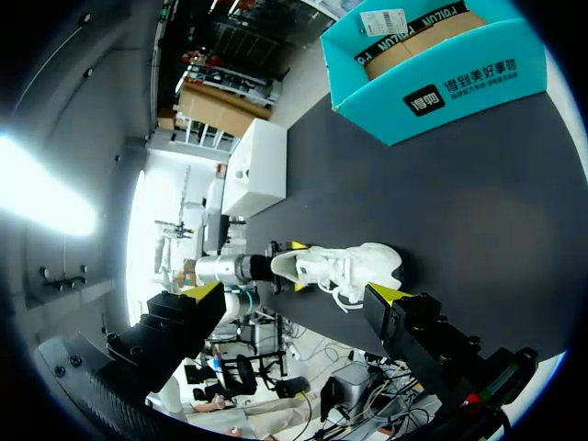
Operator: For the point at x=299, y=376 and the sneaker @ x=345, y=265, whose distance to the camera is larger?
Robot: The point at x=299, y=376.
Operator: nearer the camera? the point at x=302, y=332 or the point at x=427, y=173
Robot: The point at x=427, y=173.
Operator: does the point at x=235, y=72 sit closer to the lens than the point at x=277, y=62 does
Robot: Yep.
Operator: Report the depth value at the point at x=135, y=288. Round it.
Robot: 3.3 meters.
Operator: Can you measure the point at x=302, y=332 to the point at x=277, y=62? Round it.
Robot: 5.0 meters.
